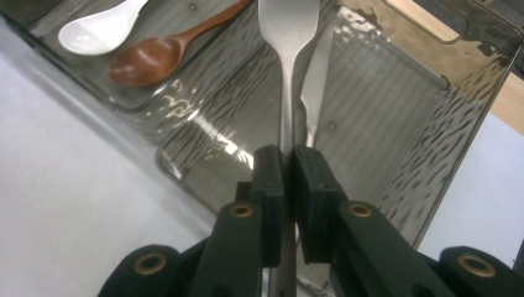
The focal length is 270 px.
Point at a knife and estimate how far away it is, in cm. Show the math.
Pixel: (312, 95)
Edge pixels: (304, 81), (324, 84)
Apparent size = sqrt((324 - 304)**2 + (84 - 81)**2) = 20 px
Physical size ~ 1.9 cm
Distance from the camera = focal length * physical size / apparent size = 270 * 1.9 / 20 = 25.6 cm
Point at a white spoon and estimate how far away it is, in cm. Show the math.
Pixel: (95, 34)
Edge pixels: (63, 46), (135, 19)
Apparent size = sqrt((135 - 63)**2 + (46 - 19)**2) = 77 px
Physical size ~ 6.2 cm
Distance from the camera = focal length * physical size / apparent size = 270 * 6.2 / 77 = 21.7 cm
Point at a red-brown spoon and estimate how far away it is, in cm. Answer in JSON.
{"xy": [145, 64], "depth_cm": 22.0}
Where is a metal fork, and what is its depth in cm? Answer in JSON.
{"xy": [288, 16], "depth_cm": 12.2}
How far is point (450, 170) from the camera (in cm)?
17.5
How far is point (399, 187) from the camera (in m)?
0.224
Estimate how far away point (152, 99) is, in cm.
16.0
